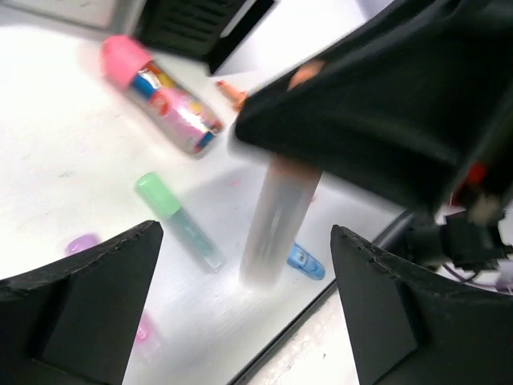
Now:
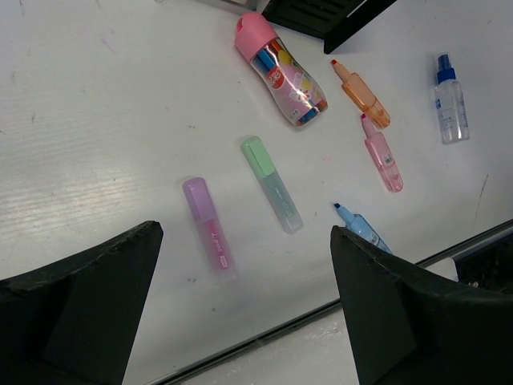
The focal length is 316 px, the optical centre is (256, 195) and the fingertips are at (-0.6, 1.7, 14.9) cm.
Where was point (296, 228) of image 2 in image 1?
[220, 266]
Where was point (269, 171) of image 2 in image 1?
[174, 209]
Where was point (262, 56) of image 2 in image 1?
[138, 82]
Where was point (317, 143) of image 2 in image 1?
[220, 169]
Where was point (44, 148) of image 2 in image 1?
out of view
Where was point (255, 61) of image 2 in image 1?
[131, 89]
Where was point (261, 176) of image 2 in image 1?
[166, 216]
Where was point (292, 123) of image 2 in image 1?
[188, 151]
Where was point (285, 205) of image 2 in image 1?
[201, 243]
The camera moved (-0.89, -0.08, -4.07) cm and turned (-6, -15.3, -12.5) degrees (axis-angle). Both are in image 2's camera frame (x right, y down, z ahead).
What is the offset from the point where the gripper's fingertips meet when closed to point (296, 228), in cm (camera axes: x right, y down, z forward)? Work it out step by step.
Same point in image 1: (220, 266)
Lens distortion: small
Without the rotation = (220, 266) rotated by (6, 15.3, 12.5) degrees = (293, 232)
Parallax in y = 232 − 228 = 4 px, too small to triangulate
Depth by eye ≈ 36.5 cm
Right of the camera = (x − centre x) × depth ÷ focal length = (296 − 256) × 36.5 ÷ 316 = 4.6 cm
Down from the camera = (y − centre y) × depth ÷ focal length = (228 − 195) × 36.5 ÷ 316 = 3.8 cm
From the fingertips = (right, down, depth) − fingertips = (4.6, 3.8, 36.5) − (-0.6, 1.7, 14.9) = (5.2, 2.1, 21.6) cm
Between the fingers? no
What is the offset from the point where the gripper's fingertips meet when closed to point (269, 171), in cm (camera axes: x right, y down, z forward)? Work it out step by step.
Same point in image 1: (174, 209)
Lens distortion: small
Without the rotation = (174, 209) rotated by (6, 15.3, 12.5) degrees = (262, 168)
Parallax in x = 262 − 269 = -7 px, too small to triangulate
Depth by eye ≈ 34.9 cm
Right of the camera = (x − centre x) × depth ÷ focal length = (269 − 256) × 34.9 ÷ 316 = 1.4 cm
Down from the camera = (y − centre y) × depth ÷ focal length = (171 − 195) × 34.9 ÷ 316 = -2.7 cm
From the fingertips = (right, down, depth) − fingertips = (1.4, -2.7, 34.9) − (-0.6, 1.7, 14.9) = (2.0, -4.4, 20.0) cm
Between the fingers? no
